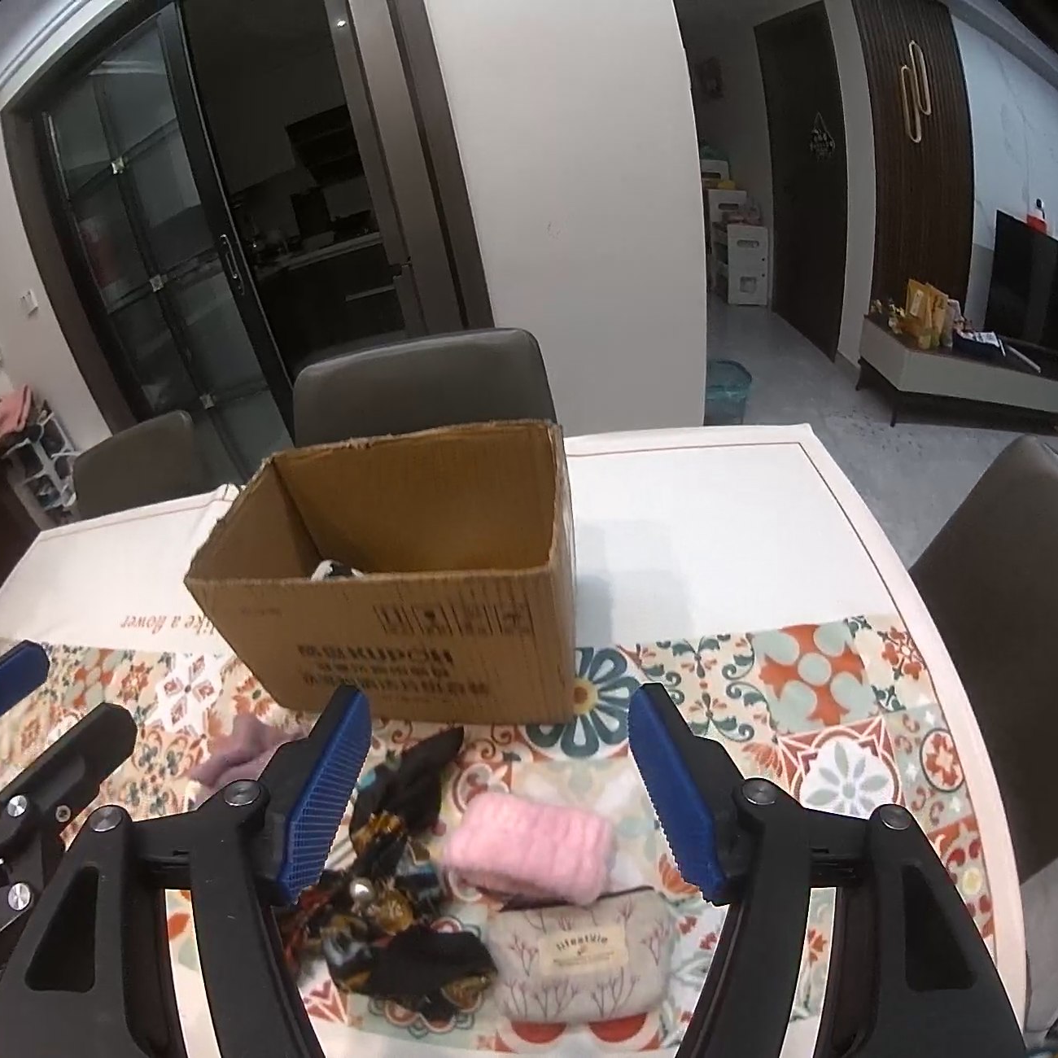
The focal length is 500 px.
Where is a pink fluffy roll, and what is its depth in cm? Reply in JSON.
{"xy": [520, 846], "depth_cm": 23.1}
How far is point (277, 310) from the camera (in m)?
2.914
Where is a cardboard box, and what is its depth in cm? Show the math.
Position in the image: (456, 523)
Endpoints: (375, 438), (383, 716)
Size in pixels = √((383 − 375)² + (716 − 438)²) = 278 px
Physical size ≈ 20.0 cm
Depth = focal length × physical size ÷ size in pixels = 500 × 20.0 ÷ 278 = 36.0 cm
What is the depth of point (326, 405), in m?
0.661
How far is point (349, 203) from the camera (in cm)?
280.1
